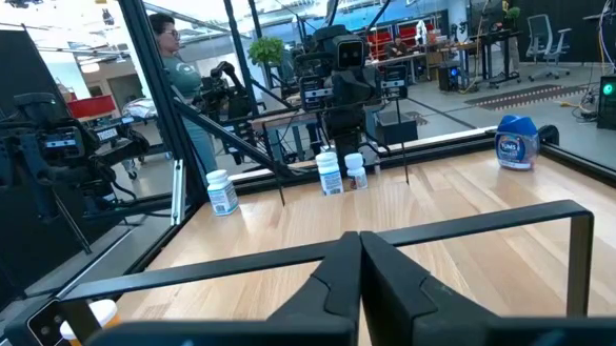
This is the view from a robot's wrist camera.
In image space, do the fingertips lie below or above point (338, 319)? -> above
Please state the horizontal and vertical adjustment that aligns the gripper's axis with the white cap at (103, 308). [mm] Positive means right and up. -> [-239, -173]
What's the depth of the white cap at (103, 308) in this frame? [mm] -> 335
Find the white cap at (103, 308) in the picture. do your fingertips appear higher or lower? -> higher
